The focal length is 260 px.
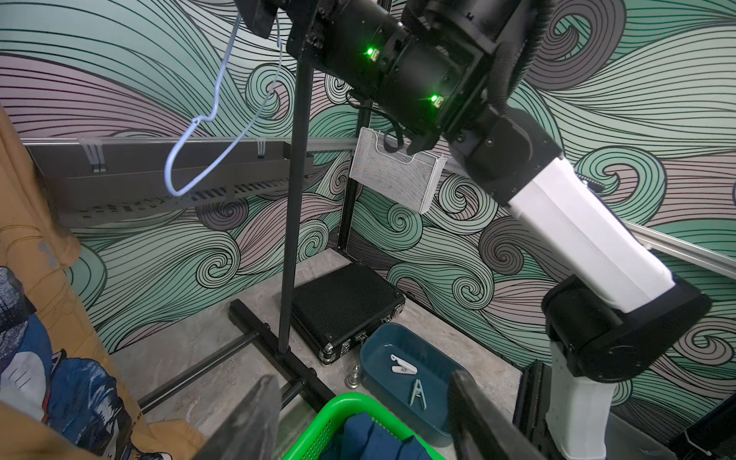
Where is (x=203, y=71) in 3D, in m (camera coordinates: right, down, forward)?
(-0.292, -0.280, 0.472)

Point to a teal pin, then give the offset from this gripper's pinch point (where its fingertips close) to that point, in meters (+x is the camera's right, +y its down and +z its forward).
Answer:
(417, 394), offset (0.119, 0.280, 0.475)

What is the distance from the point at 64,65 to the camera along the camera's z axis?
0.349 meters

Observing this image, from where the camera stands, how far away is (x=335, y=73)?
0.209 m

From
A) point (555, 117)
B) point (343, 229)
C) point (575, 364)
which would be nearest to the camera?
point (575, 364)

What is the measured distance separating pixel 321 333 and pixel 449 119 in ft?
1.679

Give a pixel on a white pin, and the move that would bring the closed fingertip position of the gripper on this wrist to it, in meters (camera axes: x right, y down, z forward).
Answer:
(403, 365), offset (0.094, 0.239, 0.516)

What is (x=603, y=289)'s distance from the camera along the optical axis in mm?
235

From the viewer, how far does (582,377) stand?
0.875ft

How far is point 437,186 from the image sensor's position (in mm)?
771

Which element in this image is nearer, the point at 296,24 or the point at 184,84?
the point at 296,24

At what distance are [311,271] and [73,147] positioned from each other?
594 mm

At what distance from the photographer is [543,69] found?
0.563m

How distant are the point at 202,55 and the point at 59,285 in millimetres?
400

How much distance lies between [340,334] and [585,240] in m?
0.489

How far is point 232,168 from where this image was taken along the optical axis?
1.398 ft

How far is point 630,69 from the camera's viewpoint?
1.605 feet

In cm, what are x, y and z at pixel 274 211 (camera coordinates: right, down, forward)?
(-25.4, -6.2, 74.1)

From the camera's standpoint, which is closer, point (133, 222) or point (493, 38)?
point (493, 38)
